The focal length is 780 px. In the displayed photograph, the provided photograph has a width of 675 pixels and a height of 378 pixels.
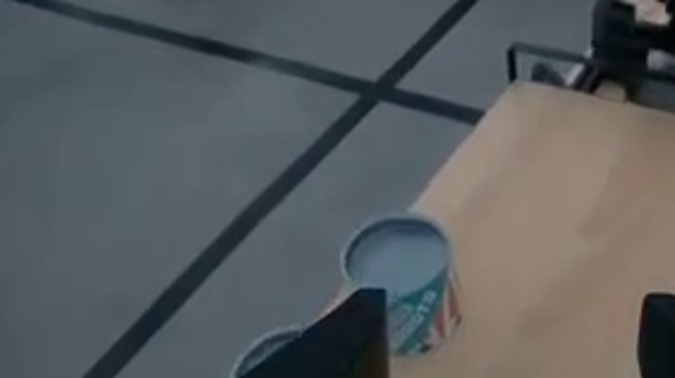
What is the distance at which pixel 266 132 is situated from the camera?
2428 mm

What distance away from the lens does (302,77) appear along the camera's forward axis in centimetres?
260.8

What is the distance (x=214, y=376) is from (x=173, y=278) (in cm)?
35.2

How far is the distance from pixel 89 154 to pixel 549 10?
156.2 centimetres

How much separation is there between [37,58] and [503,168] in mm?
2819

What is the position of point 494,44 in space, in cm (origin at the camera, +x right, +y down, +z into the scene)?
(52.0, -47.8, 251.8)

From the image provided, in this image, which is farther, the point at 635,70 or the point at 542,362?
the point at 635,70

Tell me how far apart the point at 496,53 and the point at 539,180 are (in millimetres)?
2009

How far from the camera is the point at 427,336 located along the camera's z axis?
17.82 inches

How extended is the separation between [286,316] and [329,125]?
717 mm

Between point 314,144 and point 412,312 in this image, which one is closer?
point 412,312

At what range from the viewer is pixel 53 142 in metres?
2.632

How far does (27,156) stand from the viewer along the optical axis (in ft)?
8.510

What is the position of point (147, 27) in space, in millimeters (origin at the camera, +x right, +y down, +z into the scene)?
(-699, -608, 3072)

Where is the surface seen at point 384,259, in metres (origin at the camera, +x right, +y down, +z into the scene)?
(0.029, 0.041, 0.455)

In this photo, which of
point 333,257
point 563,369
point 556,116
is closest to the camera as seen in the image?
point 563,369

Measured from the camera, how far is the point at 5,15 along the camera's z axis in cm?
338.6

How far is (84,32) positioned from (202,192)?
119.4 centimetres

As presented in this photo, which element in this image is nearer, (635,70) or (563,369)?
(563,369)

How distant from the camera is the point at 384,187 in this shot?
2.124 meters

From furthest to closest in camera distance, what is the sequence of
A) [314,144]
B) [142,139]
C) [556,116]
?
1. [142,139]
2. [314,144]
3. [556,116]

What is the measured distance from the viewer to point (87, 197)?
2.382m

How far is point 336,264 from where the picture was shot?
6.422ft
